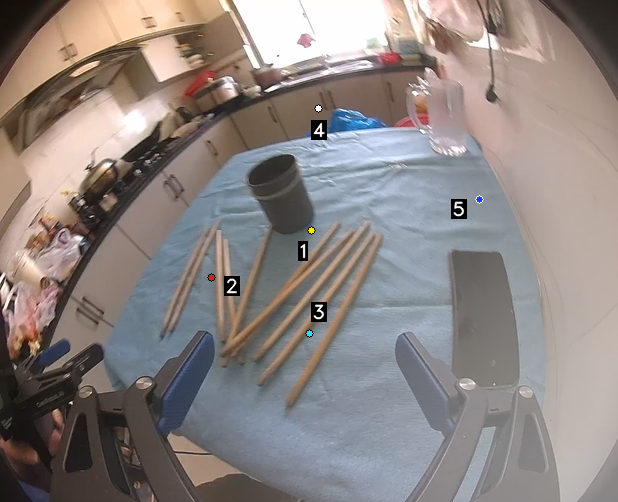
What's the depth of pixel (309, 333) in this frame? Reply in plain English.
Pixel (309, 333) sits about 10.2 in away.

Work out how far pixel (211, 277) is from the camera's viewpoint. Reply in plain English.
It's about 14.6 in away.

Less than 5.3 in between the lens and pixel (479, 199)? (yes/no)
No.

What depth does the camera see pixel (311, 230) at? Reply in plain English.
Looks like 14.3 in.

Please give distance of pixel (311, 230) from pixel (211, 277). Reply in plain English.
7.2 in or so.

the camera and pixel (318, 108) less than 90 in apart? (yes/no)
Yes.

